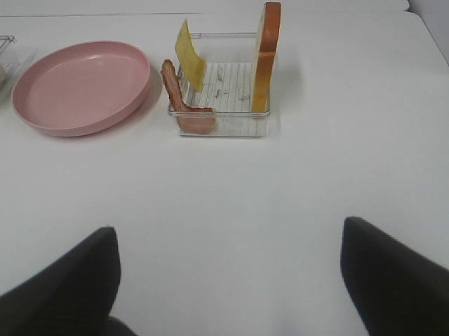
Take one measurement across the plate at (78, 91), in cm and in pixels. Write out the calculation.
Physical size ≈ 19.8 cm
Edges: (13, 104), (149, 74)
Size in the image = √((149 − 13)² + (104 − 74)²) = 139 px
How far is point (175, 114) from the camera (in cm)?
45.1
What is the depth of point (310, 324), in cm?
32.0
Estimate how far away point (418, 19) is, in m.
0.642
